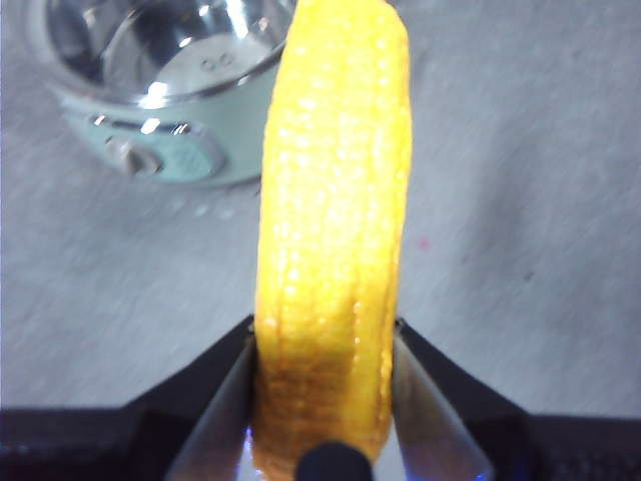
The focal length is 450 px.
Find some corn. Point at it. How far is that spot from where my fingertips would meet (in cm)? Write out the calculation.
Where the fingertips would meet: at (328, 326), depth ≈ 13.4 cm
Corn: at (339, 122), depth ≈ 10.4 cm
Forward = object depth - fingertip depth = 10.4 - 13.4 = -3.0 cm
Right of the fingertips ≈ 0.3 cm
Down from the fingertips ≈ -5.3 cm
Distance = sqrt(forward^2 + right^2 + down^2) = sqrt((-3.0)^2 + 0.3^2 + (-5.3)^2) = 6.1 cm
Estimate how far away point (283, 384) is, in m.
0.106
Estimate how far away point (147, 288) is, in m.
0.391
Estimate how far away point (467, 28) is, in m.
0.471
